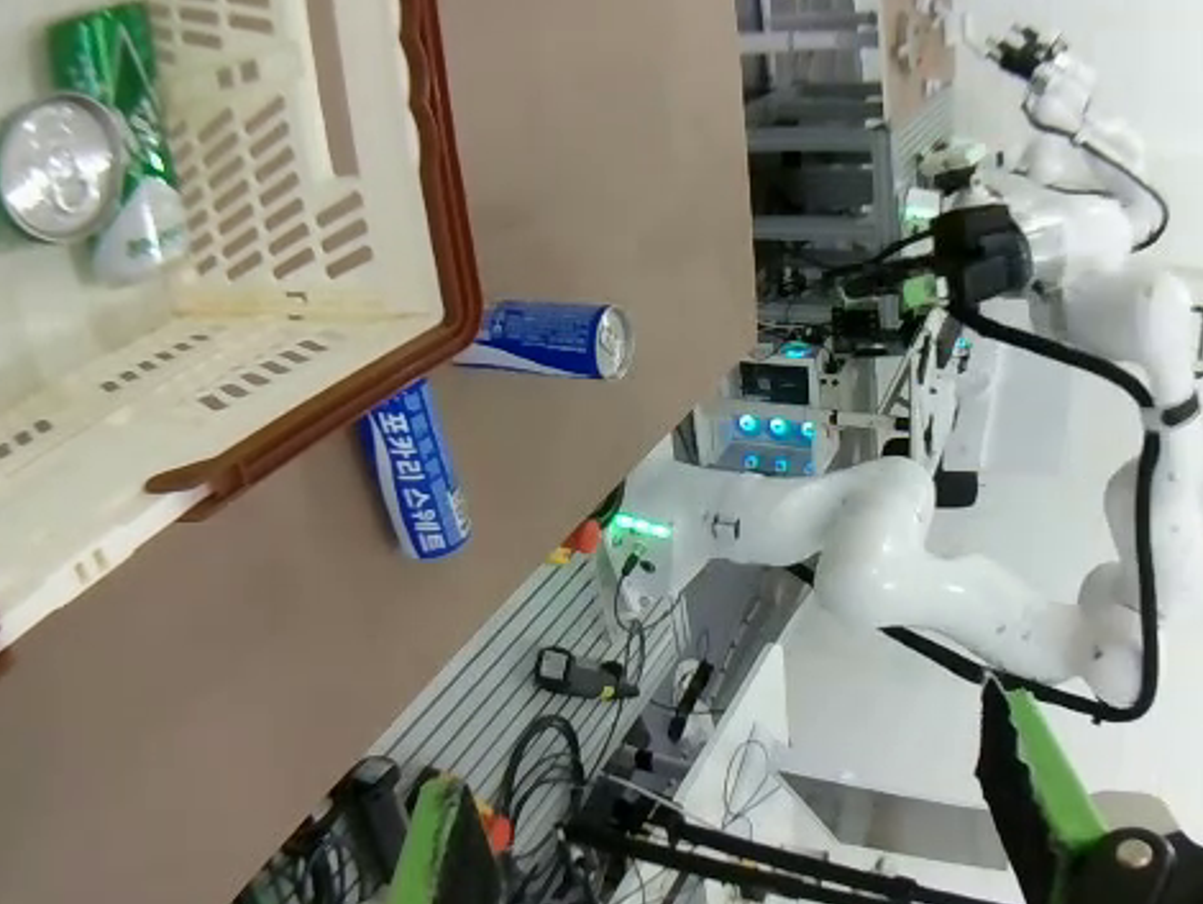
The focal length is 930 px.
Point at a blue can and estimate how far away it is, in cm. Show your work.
Position in the image: (538, 339)
Opposite edges: (543, 372), (548, 303)
Size in the image = sqrt((548 - 543)^2 + (372 - 303)^2) = 69 px
Physical size ≈ 4.8 cm
Depth = focal length * physical size / size in the image = 930 * 4.8 / 69 = 64.7 cm
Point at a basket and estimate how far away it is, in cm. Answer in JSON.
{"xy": [55, 416], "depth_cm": 33.6}
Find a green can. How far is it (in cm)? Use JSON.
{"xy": [101, 52], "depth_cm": 31.9}
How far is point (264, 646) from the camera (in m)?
0.536
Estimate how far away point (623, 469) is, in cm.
94.5
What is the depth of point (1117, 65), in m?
3.681
